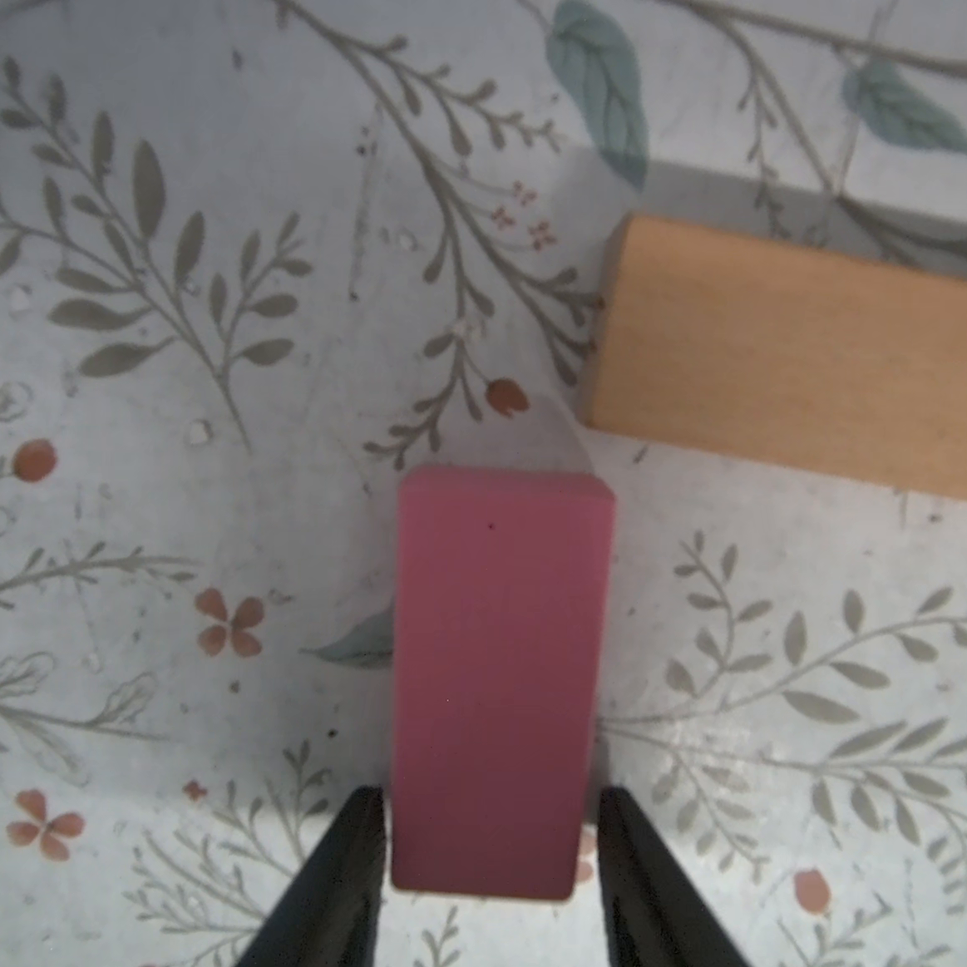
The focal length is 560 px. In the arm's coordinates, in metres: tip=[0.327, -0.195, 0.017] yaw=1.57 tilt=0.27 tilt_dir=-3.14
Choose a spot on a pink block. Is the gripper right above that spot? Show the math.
Pink block: at (498, 683)
Where the gripper would land: (487, 813)
Error right in the image ≈ 0.002 m
Error up in the image ≈ 0.029 m
Image right, in the arm's axes = (cos(yaw), sin(yaw)) = (cos(1.57), sin(1.57)) = (0.001, 1.000)
Image up, in the arm's axes = (-sin(yaw), cos(yaw)) = (-1.000, 0.001)
Move = error right · image right + error up · image up = 0.002 · (0.001, 1.000) + 0.029 · (-1.000, 0.001) = (-0.029, 0.002) m
Target = tip + move = (0.327, -0.195) + (-0.029, 0.002) = (0.298, -0.193) m
Length of the move = √((-0.029)² + 0.002²) = 0.029 m
Lined up (within 0.02 m)? 0.029 ≥ 0.02, so no
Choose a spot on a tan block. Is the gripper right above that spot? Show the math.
Tan block: at (899, 372)
Where the gripper would land: (487, 813)
Error right in the image ≈ 0.051 m
Error up in the image ≈ 0.068 m
Image right, in the arm's axes = (cos(yaw), sin(yaw)) = (cos(1.57), sin(1.57)) = (0.001, 1.000)
Image up, in the arm's axes = (-sin(yaw), cos(yaw)) = (-1.000, 0.001)
Move = error right · image right + error up · image up = 0.051 · (0.001, 1.000) + 0.068 · (-1.000, 0.001) = (-0.068, 0.051) m
Target = tip + move = (0.327, -0.195) + (-0.068, 0.051) = (0.259, -0.144) m
Length of the move = √((-0.068)² + 0.051²) = 0.085 m
Lined up (within 0.02 m)? 0.085 ≥ 0.02, so no
